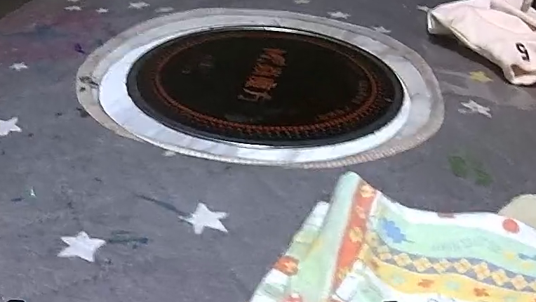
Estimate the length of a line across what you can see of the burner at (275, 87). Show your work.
True size ~ 23.5 cm
Edges: (128, 76), (403, 98)
Apparent size = sqrt((403 - 128)**2 + (98 - 76)**2) = 276 px
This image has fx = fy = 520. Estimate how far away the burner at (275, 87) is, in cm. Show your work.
Distance from the camera = focal length * true size / apparent size = 520 * 23.5 / 276 = 44.3 cm
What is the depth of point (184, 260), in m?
0.26
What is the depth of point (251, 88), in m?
0.42
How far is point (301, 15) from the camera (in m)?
0.56
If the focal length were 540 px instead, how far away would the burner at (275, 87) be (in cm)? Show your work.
Distance from the camera = focal length * true size / apparent size = 540 * 23.5 / 276 = 46.0 cm
